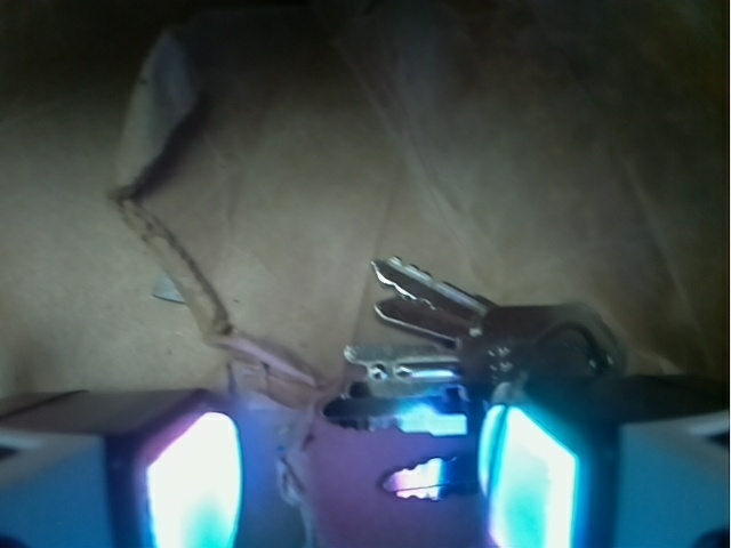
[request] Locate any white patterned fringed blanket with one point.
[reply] This photo doesn't show any white patterned fringed blanket.
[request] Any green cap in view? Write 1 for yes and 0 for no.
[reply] 0
